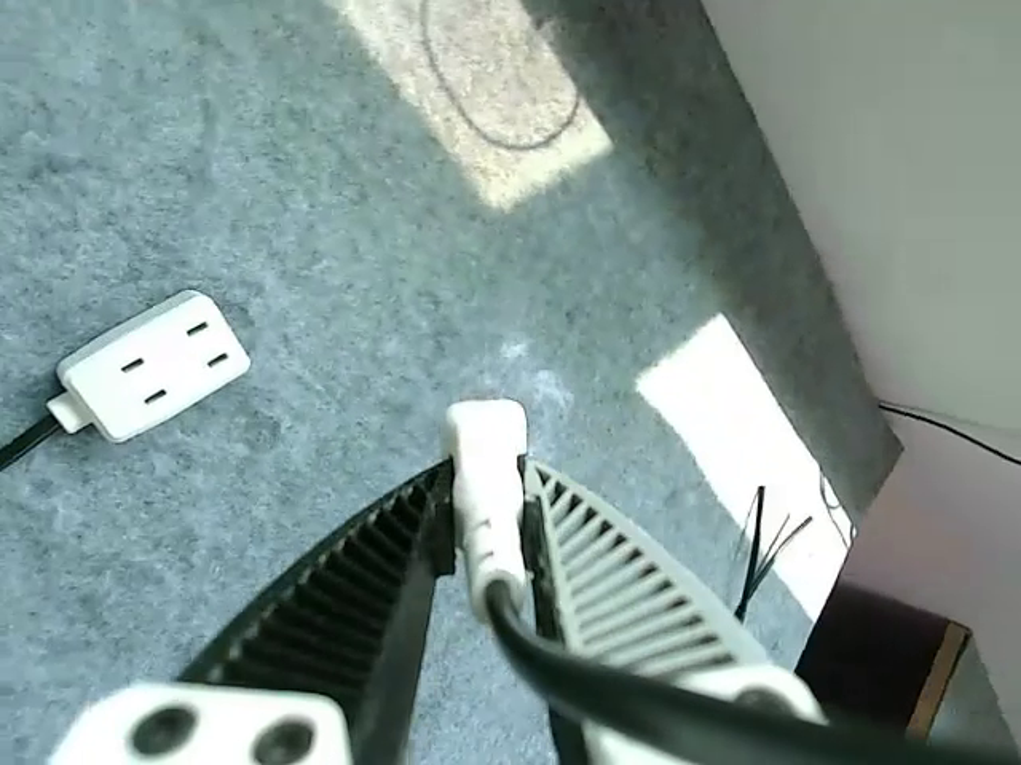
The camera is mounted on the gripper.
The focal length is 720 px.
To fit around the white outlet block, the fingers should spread 3.2 cm.
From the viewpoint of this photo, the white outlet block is 22.3 cm away.
